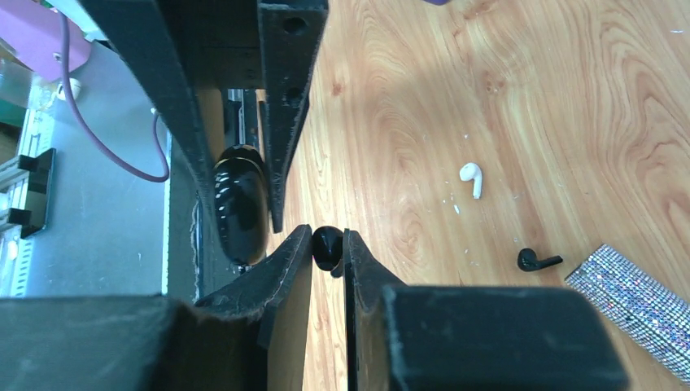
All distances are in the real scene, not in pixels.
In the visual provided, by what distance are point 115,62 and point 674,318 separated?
83.3 centimetres

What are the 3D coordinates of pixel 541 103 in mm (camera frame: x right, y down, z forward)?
(177, -79, 306)

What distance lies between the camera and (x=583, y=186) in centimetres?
27.6

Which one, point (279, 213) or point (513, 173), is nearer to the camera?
point (279, 213)

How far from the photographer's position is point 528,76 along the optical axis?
0.32 m

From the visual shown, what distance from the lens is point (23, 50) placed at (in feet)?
2.15

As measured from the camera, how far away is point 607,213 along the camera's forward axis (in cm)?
26.5

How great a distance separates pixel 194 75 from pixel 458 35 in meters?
0.31

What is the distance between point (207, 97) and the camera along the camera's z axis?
151 mm

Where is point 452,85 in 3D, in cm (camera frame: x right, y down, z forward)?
(11.1, -10.8, 34.8)

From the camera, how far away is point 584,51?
0.991 ft

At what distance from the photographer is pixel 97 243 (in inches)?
21.12

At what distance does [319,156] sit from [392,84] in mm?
113

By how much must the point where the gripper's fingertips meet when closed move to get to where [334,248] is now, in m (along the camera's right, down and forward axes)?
(0.003, 0.004, -0.010)

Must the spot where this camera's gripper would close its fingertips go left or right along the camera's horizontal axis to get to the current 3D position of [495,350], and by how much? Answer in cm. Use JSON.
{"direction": "right", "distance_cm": 2.0}

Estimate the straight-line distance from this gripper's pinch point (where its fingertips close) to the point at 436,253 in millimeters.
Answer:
191

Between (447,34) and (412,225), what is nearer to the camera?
(412,225)

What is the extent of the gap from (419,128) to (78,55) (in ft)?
2.38

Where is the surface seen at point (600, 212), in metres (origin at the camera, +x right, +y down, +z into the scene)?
(0.200, 0.014, 0.268)

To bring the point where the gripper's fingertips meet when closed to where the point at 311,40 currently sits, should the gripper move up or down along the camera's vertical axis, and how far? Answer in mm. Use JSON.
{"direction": "up", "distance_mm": 69}

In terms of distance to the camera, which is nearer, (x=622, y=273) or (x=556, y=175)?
(x=622, y=273)

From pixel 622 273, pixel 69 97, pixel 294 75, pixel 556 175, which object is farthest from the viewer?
pixel 69 97

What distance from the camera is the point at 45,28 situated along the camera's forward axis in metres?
0.65

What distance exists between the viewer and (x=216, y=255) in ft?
1.40

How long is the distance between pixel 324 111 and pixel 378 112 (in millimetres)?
69

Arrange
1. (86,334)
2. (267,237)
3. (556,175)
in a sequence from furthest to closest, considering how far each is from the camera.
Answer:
(556,175)
(267,237)
(86,334)

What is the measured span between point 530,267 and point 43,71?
91.4 cm
